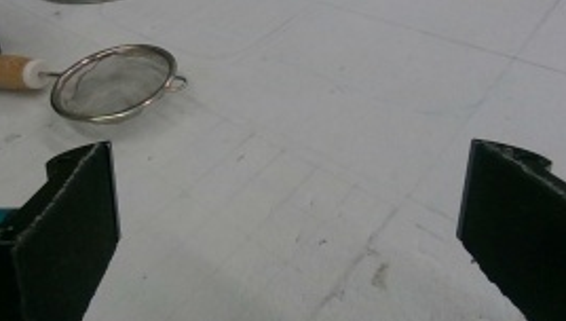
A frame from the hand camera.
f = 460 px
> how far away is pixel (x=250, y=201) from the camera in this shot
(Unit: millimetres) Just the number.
197
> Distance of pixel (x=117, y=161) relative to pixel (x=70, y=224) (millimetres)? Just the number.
150
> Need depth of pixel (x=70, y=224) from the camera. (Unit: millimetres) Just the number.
76
